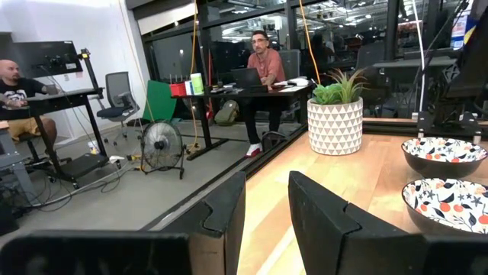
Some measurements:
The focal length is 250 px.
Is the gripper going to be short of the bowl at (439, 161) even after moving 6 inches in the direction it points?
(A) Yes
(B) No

A

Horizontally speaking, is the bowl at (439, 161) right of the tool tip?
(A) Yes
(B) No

A

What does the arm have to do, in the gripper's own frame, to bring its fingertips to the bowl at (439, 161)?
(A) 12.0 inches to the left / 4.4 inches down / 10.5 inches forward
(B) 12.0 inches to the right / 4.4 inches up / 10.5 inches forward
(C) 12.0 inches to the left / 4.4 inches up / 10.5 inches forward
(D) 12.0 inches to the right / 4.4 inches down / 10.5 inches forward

D

